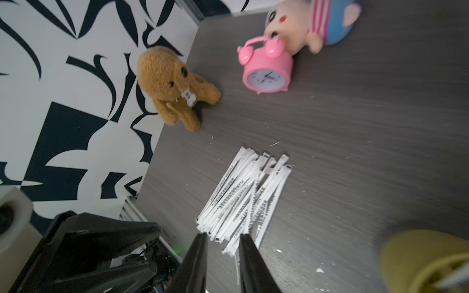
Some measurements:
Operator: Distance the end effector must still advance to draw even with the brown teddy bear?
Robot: roughly 34cm
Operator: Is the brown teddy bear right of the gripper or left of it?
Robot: left
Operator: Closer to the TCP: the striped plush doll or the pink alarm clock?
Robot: the pink alarm clock
